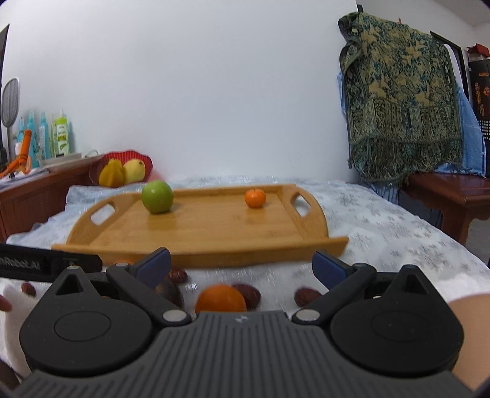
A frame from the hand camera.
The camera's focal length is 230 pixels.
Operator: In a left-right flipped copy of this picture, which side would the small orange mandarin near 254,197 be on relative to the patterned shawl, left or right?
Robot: right
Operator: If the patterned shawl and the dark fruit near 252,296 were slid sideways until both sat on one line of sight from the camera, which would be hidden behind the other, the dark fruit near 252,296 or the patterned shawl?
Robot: the patterned shawl
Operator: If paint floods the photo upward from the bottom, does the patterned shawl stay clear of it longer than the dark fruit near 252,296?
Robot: yes
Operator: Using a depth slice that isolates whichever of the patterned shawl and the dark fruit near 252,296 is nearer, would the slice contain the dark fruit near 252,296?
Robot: yes
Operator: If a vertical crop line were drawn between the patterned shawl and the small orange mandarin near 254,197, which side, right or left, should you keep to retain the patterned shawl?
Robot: right
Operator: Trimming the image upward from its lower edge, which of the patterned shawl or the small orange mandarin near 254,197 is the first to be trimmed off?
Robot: the small orange mandarin
